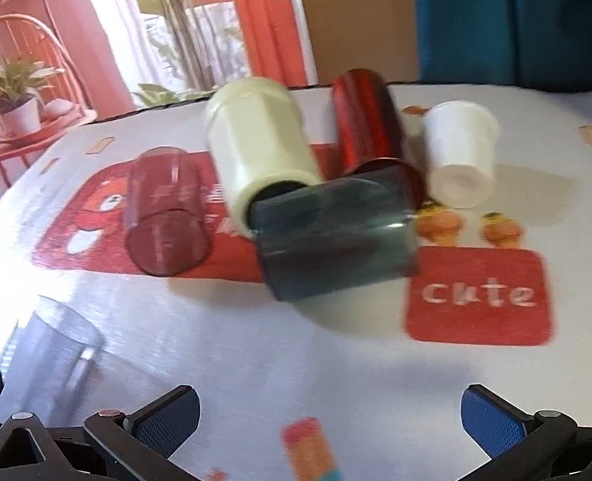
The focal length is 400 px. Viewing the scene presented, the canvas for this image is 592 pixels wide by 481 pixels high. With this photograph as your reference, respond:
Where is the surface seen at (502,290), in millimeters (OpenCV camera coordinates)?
(127, 29, 224)

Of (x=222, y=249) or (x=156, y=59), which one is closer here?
(x=222, y=249)

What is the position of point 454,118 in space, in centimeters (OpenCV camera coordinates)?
(11.5, -9.3, 27.3)

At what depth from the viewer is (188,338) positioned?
25.5 centimetres

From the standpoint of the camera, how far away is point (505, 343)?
0.653 ft

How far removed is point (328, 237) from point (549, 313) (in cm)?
14.1

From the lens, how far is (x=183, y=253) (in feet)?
0.953

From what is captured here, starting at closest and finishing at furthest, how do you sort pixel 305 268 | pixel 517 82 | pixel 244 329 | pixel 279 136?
1. pixel 305 268
2. pixel 244 329
3. pixel 279 136
4. pixel 517 82

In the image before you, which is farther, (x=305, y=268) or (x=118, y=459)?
(x=305, y=268)

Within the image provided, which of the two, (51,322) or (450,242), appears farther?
(51,322)

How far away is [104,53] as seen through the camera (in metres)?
0.706

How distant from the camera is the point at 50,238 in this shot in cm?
39.7

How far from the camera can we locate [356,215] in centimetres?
21.7

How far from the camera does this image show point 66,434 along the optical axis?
0.251 feet

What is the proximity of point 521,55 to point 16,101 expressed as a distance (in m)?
1.025

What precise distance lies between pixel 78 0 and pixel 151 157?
0.605 m

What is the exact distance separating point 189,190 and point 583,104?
0.441 metres

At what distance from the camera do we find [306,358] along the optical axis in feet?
0.738

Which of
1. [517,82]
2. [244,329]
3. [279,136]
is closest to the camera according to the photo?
[244,329]

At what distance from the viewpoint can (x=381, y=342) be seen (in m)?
0.220

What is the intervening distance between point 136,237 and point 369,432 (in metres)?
0.198

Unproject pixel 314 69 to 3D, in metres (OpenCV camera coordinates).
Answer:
(0.028, -0.324, 0.711)

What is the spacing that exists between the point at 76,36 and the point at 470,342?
0.879 m
